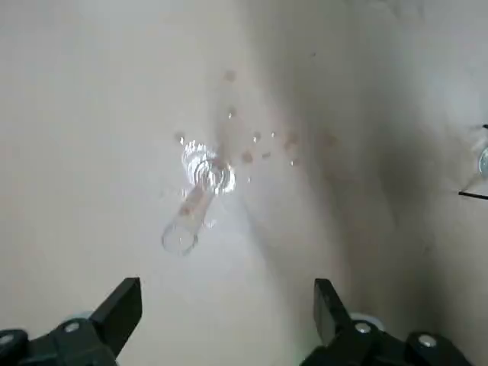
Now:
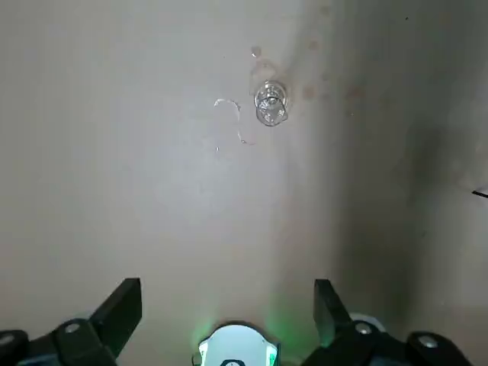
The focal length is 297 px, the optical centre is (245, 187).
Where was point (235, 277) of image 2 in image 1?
[249, 354]
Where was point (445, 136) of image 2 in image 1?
[404, 148]
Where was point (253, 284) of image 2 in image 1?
[271, 355]
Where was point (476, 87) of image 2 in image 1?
[413, 92]
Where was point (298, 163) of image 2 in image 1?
[266, 226]
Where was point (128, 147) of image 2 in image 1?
[96, 266]
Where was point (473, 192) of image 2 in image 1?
[459, 193]
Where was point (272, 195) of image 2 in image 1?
[253, 265]
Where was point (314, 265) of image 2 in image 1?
hidden
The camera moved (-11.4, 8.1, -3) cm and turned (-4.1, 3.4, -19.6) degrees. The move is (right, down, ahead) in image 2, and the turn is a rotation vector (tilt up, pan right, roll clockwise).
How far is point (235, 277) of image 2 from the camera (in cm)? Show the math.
In image 1: (249, 354)
Lens distortion: small
Without the rotation = (249, 354) rotated by (4.1, -3.4, 19.6) degrees = (181, 317)
Shift in x = 181 − 235 = -54 px
Pixels from centre = 181 − 245 = -64 px
Depth = (focal length × move right − pixels from centre × move ahead) / shift = (297 × (-11.4) − (-64) × (-3)) / (-54) = (-3385.8 − 192) / (-54) = -3577.8 / (-54) = 66.3 cm
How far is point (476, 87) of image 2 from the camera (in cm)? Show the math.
In image 1: (413, 92)
Lens distortion: small
Without the rotation = (413, 92) rotated by (4.1, -3.4, 19.6) degrees = (419, 131)
Shift in x = 419 − 476 = -57 px
Pixels from centre = 419 − 245 = 174 px
Depth = (focal length × move right − pixels from centre × move ahead) / shift = (297 × (-11.4) − 174 × (-3)) / (-57) = (-3385.8 − (-522)) / (-57) = -2863.8 / (-57) = 50.2 cm
